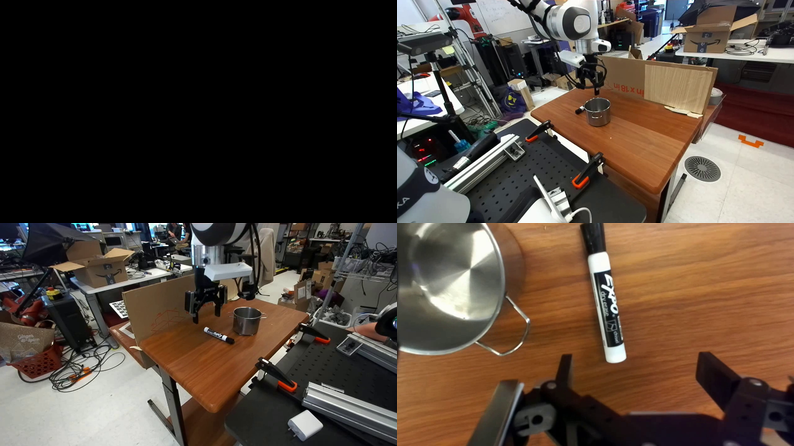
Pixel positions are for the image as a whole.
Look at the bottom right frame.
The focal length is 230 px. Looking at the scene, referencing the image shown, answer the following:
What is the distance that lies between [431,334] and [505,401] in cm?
10.6

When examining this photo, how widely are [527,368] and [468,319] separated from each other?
68 millimetres

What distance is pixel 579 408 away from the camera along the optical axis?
3.56 inches

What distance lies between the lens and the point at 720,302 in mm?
215

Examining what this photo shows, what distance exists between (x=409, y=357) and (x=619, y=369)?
0.639 ft

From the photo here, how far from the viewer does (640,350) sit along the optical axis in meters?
0.22

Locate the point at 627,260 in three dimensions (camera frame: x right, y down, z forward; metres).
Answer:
(0.027, -0.064, 0.200)

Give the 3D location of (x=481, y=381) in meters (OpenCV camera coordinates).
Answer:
(-0.109, 0.045, 0.221)

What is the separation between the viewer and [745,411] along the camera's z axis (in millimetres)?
87

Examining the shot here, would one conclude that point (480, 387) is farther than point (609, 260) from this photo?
Yes

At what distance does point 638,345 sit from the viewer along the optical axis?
0.22 m

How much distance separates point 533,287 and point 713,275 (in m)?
0.16

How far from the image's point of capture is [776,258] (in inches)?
8.16

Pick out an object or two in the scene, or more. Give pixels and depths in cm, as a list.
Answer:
- black-and-white marker (607,306): 19.6 cm

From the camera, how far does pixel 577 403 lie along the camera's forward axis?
3.72 inches

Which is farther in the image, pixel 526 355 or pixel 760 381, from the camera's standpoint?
pixel 526 355

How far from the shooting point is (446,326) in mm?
185

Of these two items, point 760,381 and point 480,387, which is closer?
point 760,381
